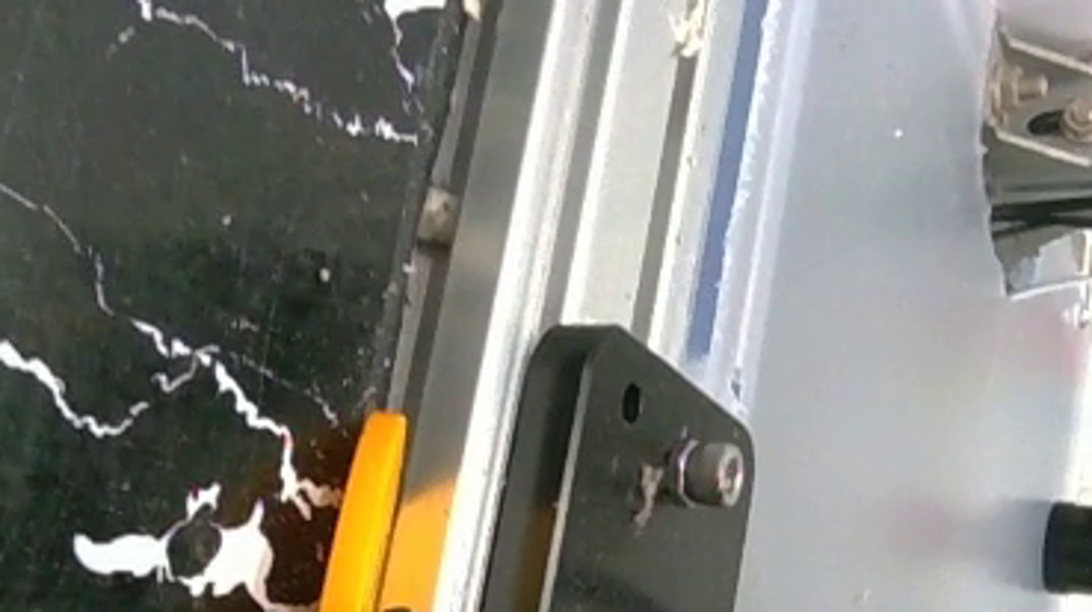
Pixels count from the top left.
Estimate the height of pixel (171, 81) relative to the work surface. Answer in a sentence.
Measured up from the work surface, pixel (171, 81) is at 0.0 cm.

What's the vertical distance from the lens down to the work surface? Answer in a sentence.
The camera is 9.0 cm above the work surface.

